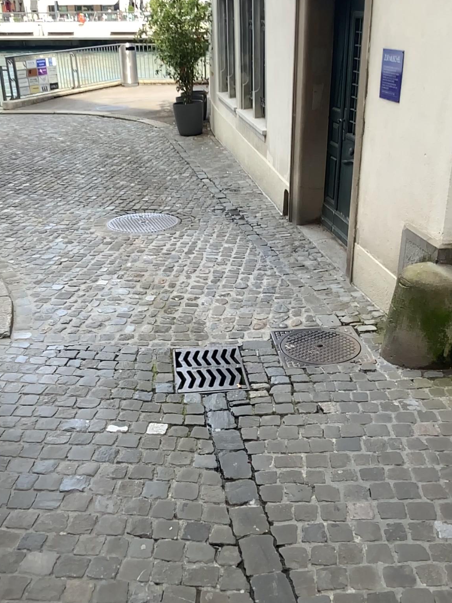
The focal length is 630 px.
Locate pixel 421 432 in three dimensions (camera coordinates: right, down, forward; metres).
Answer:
(0.84, 0.56, 2.67)

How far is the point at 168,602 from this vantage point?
1891mm

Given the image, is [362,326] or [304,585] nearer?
[304,585]

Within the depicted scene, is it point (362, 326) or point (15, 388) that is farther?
point (362, 326)

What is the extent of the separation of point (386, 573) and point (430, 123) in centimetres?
225

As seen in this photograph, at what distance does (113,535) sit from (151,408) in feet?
2.85

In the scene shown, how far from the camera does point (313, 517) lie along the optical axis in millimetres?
2232

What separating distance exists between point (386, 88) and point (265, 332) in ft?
5.26

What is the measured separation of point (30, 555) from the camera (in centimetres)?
206

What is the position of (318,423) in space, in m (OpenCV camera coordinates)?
(0.42, 0.55, 2.82)

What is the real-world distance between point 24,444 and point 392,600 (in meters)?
1.61

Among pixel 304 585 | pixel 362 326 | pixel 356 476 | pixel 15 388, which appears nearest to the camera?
pixel 304 585

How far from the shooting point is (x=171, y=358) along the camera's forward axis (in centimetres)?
348

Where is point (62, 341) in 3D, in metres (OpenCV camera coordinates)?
(-0.95, 0.23, 3.66)

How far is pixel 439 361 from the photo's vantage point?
128 inches

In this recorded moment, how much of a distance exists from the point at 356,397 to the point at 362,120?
188 cm

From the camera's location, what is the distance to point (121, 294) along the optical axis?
14.3ft

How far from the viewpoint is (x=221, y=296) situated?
4.32 metres

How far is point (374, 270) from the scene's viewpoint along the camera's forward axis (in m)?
4.12

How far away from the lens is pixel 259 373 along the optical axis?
3.32 meters

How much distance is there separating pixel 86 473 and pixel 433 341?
1833mm

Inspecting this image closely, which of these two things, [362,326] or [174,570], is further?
[362,326]

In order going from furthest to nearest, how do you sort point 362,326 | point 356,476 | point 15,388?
1. point 362,326
2. point 15,388
3. point 356,476
